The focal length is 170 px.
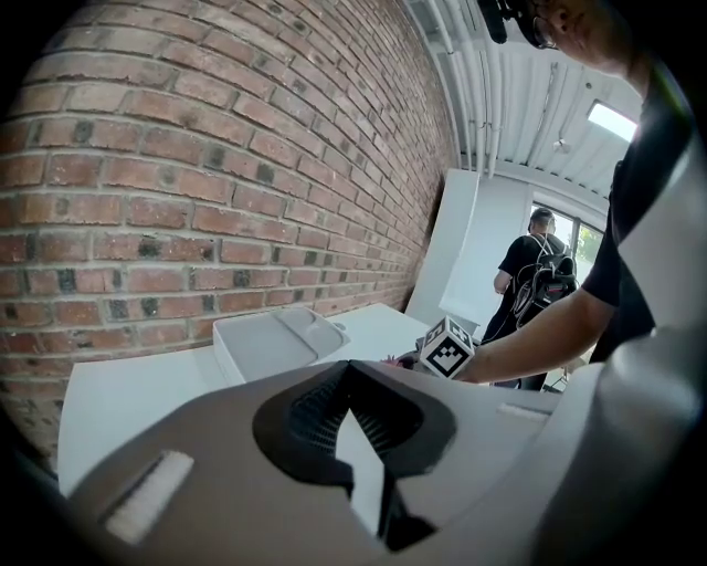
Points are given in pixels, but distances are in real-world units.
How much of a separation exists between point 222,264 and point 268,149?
260mm

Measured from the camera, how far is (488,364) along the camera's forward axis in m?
0.221

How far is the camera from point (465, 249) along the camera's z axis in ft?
6.860

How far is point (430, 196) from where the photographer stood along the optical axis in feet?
3.795

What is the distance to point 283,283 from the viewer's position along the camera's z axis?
1.431ft

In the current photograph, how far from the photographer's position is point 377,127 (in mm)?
475

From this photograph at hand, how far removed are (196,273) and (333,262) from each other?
0.395 meters

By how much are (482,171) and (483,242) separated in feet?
3.266

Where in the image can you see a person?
(515, 261)

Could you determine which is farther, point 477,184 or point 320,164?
point 477,184

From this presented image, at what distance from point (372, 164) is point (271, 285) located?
1.774ft

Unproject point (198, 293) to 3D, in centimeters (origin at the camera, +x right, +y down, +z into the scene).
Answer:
(-31.3, 2.6, 27.0)

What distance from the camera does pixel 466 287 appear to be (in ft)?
6.876

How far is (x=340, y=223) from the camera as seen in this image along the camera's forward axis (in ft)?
1.732

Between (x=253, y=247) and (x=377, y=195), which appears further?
(x=377, y=195)

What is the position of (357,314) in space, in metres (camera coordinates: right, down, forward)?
(0.027, 0.157, 0.768)

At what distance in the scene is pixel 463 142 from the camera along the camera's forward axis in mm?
1483

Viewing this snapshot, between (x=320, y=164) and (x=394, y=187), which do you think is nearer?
(x=320, y=164)
